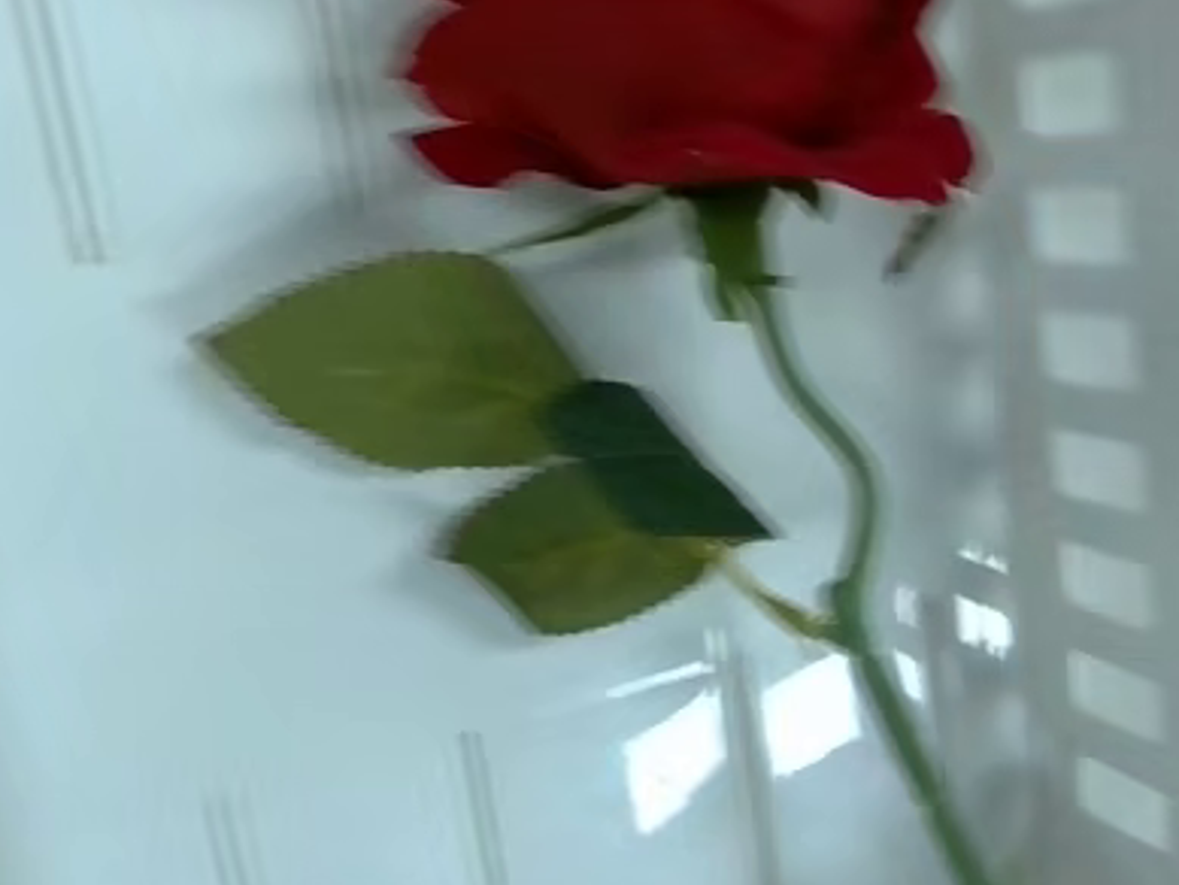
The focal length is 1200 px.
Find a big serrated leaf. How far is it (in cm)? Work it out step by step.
Position in the image: (559, 547)
Edge pixels: (483, 506), (653, 605)
Size in pixels = √((653 - 483)² + (605 - 506)²) = 197 px
Real size ≈ 3.8 cm
Depth = focal length · real size / size in pixels = 1200 · 3.8 / 197 = 23.1 cm
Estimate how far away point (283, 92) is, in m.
0.212
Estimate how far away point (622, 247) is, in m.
0.231
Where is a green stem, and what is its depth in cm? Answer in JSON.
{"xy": [853, 595], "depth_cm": 25.2}
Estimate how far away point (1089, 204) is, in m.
0.226
